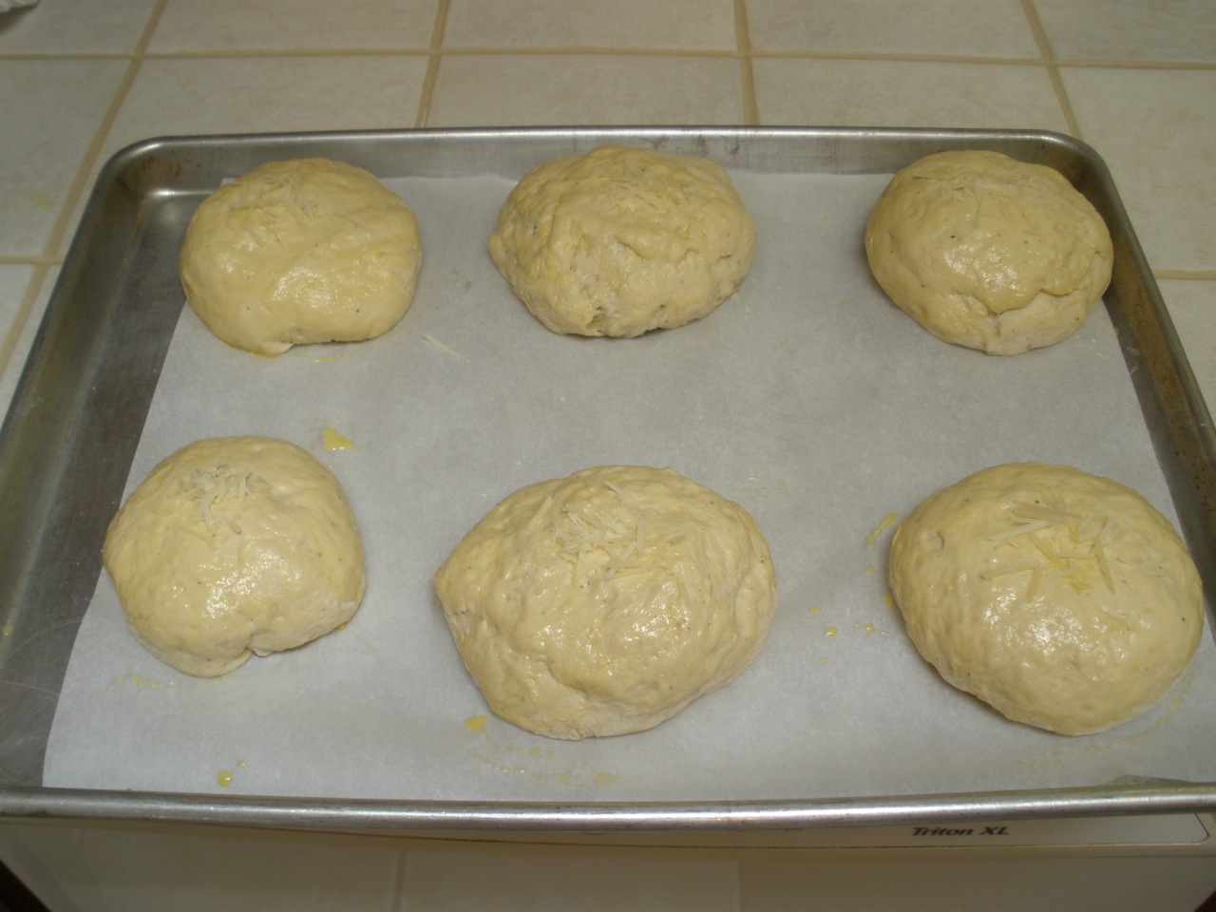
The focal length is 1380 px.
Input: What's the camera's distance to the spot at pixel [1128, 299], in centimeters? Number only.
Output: 60.8
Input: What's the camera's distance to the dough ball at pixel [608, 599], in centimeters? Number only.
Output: 50.6
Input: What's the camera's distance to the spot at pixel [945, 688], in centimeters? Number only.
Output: 52.2
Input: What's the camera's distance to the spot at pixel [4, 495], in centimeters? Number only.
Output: 55.2
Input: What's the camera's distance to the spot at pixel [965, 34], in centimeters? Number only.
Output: 75.1
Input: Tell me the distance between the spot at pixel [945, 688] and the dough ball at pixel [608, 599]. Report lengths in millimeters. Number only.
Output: 133
